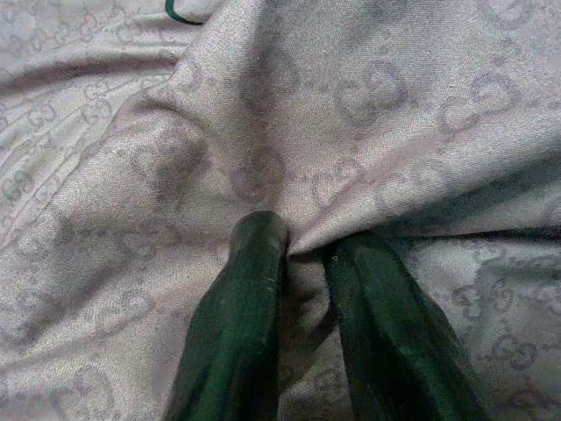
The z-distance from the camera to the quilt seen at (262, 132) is 9.6 centimeters.
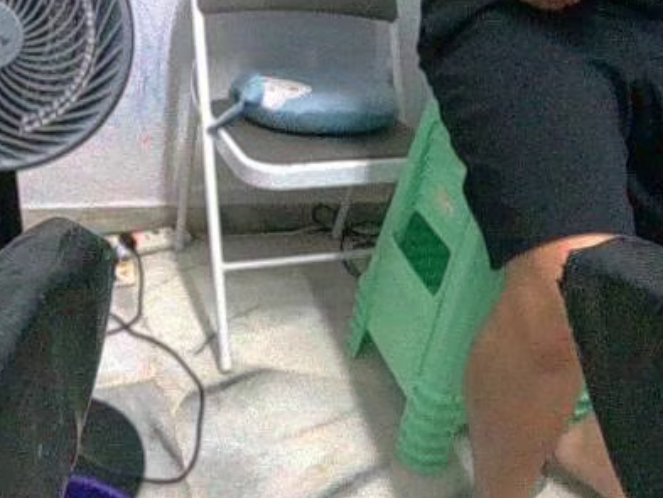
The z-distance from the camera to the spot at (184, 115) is 139.8 centimeters.
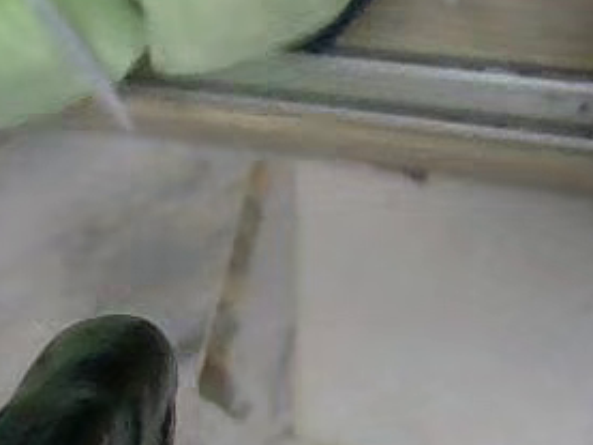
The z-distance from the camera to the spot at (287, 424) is 69.0 centimeters.
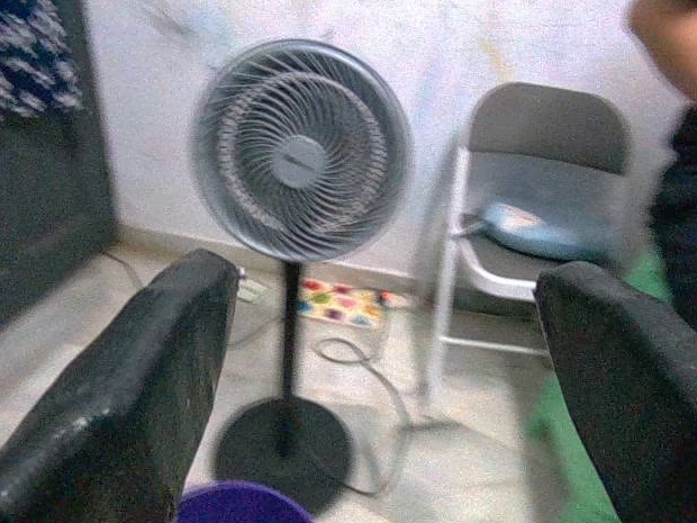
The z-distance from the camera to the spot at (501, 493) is 90.9 centimeters.
